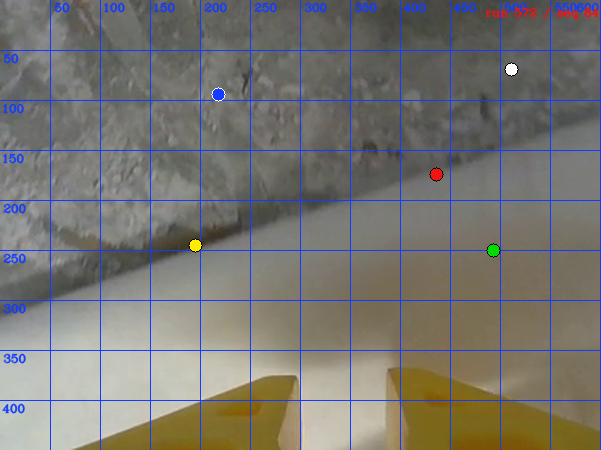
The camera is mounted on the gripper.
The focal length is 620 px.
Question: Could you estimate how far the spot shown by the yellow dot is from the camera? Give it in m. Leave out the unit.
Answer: 0.113

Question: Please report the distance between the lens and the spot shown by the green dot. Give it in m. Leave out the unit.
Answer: 0.093

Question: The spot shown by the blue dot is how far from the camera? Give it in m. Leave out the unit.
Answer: 0.099

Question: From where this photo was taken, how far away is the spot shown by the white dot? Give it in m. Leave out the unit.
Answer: 0.086

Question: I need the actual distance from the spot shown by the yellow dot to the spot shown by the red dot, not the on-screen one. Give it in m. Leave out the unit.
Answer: 0.045

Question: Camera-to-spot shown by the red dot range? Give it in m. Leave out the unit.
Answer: 0.095

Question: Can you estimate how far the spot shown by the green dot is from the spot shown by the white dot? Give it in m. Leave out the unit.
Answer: 0.027

